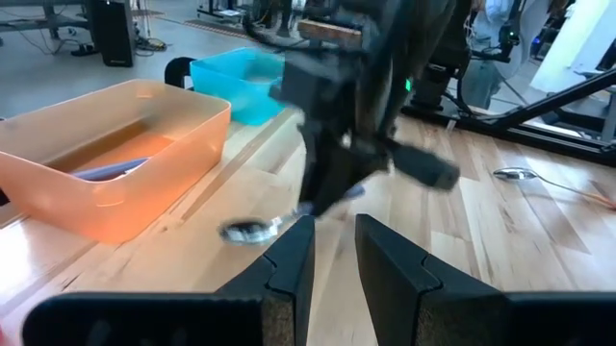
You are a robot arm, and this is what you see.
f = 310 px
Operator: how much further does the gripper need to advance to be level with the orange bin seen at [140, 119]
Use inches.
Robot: Ignoring sideways offset, the orange bin seen at [140, 119] is ahead of the fingertips along the gripper's axis by 11.1 in.
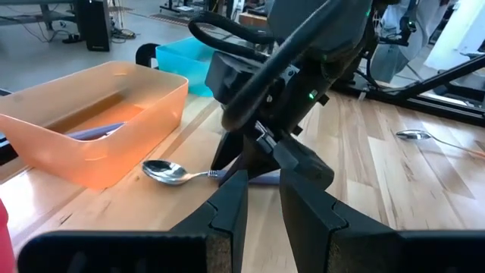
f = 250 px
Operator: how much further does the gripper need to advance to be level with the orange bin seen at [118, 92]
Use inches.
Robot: Ignoring sideways offset, the orange bin seen at [118, 92] is ahead of the fingertips along the gripper's axis by 11.2 in.
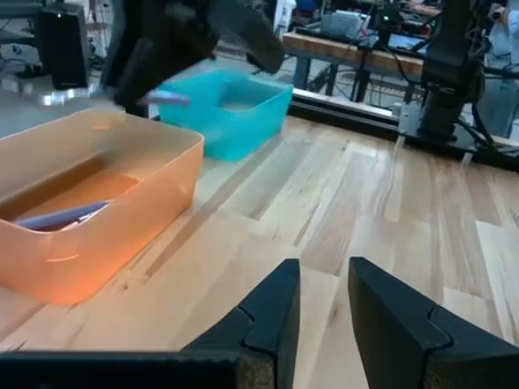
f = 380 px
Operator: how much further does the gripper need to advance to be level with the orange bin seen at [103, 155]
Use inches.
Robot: Ignoring sideways offset, the orange bin seen at [103, 155] is ahead of the fingertips along the gripper's axis by 11.2 in.
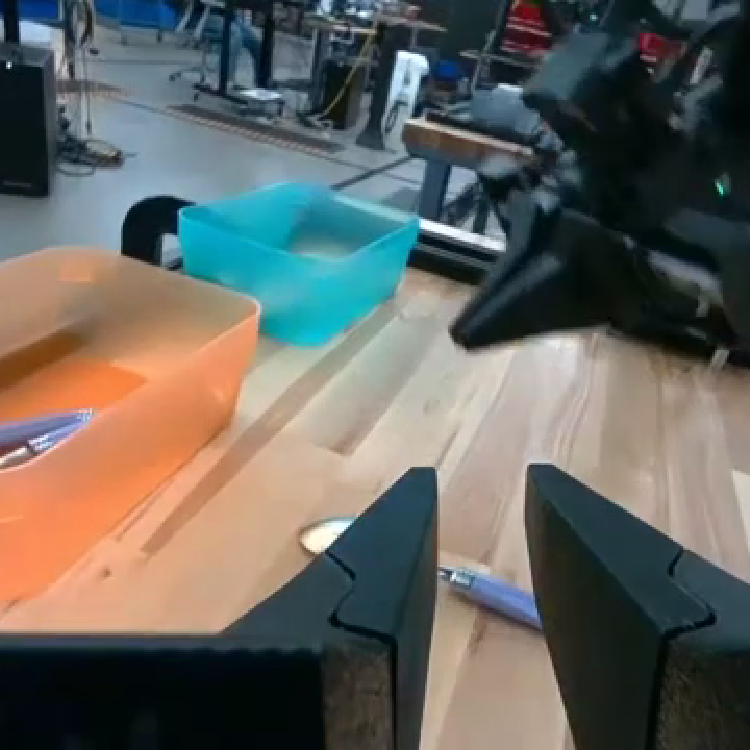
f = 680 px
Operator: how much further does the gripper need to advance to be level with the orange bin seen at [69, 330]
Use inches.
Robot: Ignoring sideways offset, the orange bin seen at [69, 330] is ahead of the fingertips along the gripper's axis by 11.0 in.
